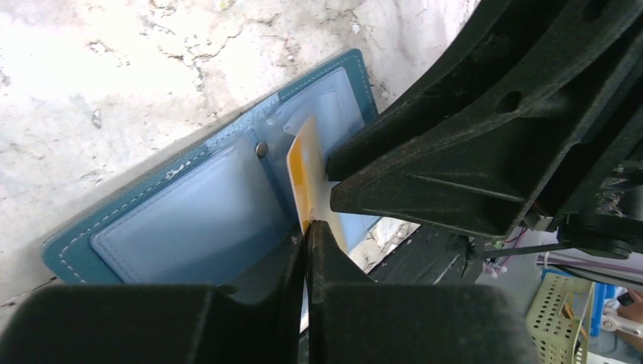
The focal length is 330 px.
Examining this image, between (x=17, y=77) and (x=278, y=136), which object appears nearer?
(x=17, y=77)

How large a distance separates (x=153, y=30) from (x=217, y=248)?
82mm

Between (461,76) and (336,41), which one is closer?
(461,76)

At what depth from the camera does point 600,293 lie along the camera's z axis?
68.0 cm

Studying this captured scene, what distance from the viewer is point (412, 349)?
0.03 meters

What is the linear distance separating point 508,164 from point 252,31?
12.1 cm

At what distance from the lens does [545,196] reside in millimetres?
144

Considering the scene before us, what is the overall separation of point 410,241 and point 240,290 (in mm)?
210

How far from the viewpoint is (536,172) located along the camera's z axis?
0.13 m

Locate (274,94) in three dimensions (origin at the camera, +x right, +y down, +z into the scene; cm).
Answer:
(-2.2, -4.1, 14.5)

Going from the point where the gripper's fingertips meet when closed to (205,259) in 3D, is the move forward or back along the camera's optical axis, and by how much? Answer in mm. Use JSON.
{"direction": "back", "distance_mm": 20}

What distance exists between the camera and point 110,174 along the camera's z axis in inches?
4.15

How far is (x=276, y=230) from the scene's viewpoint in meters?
0.15

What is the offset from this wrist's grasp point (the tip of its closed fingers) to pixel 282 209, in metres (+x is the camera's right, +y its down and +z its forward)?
(-0.013, -0.007, 0.007)

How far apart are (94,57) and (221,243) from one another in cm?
7.7

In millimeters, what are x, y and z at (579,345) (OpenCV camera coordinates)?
(538, 336, 686)

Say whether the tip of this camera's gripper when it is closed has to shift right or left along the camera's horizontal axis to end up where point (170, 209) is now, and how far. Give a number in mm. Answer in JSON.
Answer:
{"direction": "left", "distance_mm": 48}

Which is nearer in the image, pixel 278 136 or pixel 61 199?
pixel 61 199

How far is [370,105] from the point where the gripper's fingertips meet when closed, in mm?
84

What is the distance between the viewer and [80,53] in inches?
3.77

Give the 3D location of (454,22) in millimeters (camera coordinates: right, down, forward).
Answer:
(106, -133, 265)

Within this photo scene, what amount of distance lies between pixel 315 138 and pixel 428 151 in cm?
5.5

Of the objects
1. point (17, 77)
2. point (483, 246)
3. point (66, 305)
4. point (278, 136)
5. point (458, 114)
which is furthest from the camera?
point (483, 246)

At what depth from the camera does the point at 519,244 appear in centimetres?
42.6

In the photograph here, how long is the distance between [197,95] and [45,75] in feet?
0.14

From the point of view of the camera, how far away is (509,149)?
135 mm

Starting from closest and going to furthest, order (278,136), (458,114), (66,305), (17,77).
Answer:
(66,305) < (17,77) < (458,114) < (278,136)
